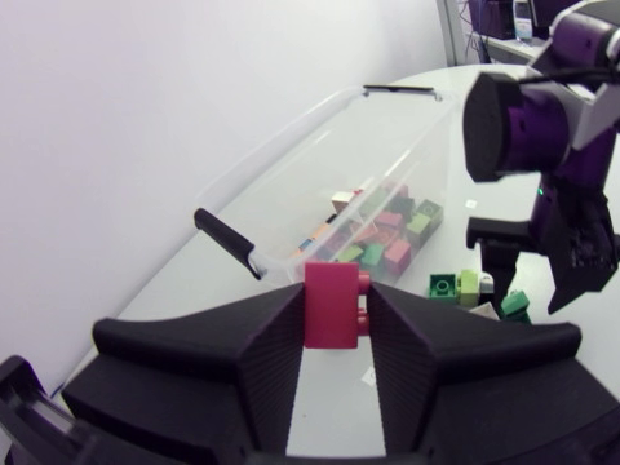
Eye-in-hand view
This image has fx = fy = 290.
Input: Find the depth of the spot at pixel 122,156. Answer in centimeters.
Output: Roughly 45.0 centimeters.
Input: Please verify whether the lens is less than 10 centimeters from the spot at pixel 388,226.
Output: no
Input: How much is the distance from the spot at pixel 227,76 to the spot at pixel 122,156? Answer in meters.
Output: It comes to 0.276 meters.
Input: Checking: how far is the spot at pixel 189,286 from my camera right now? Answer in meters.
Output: Depth: 0.486 meters.
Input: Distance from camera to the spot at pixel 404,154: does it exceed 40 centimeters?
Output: no
